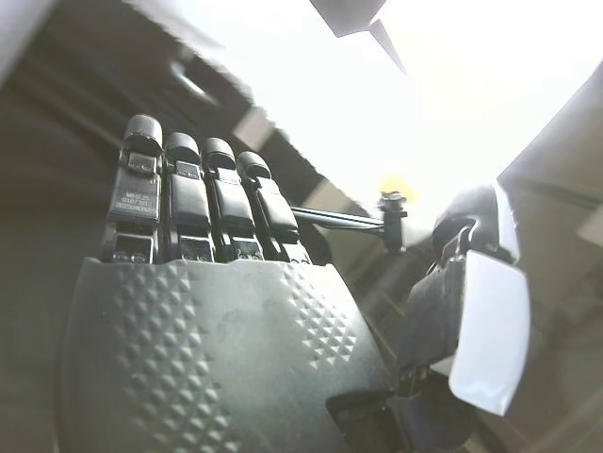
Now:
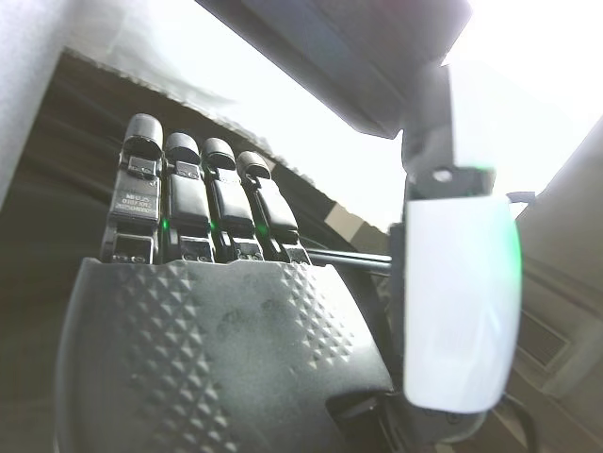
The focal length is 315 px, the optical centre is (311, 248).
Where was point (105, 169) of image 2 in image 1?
[88, 108]
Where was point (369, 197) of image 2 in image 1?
[338, 161]
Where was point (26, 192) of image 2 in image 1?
[9, 110]
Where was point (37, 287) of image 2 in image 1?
[10, 199]
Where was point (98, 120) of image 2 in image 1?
[87, 62]
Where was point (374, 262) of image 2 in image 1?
[337, 220]
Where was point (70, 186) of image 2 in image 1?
[53, 116]
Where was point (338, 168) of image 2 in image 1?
[314, 129]
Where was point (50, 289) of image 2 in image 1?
[23, 203]
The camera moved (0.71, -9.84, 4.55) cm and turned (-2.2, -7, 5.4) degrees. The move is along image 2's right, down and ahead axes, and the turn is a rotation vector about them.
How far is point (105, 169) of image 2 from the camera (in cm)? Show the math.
In image 1: (88, 108)
Lens distortion: too large to triangulate
Estimated depth ≈ 53.7 cm
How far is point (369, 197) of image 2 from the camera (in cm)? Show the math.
In image 1: (338, 161)
Lens distortion: small
Without the rotation = (338, 161) rotated by (2.2, 7, -5.4) degrees = (369, 142)
Parallax in y = 142 - 197 = -55 px
Pixels from centre = 142 - 248 = -106 px
Depth = (focal length * move down - pixels from centre * move ahead) / parallax = (315 * (-9.84) - (-106) * 4.55) / (-55) = (-3099.6 - (-482.3)) / (-55) = -2617.3 / (-55) = 47.6 cm
